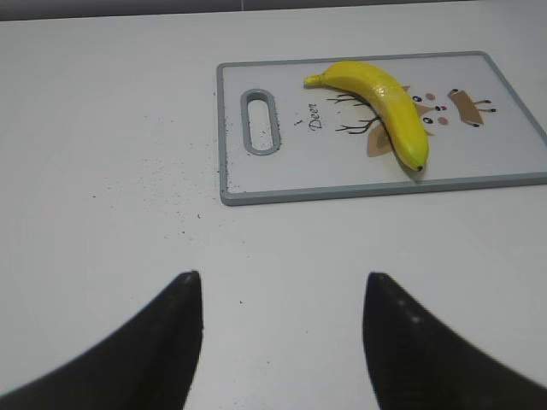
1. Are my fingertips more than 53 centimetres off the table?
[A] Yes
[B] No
B
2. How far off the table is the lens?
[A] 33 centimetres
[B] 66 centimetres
A
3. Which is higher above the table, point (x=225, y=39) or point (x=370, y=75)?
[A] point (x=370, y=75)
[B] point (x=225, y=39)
A
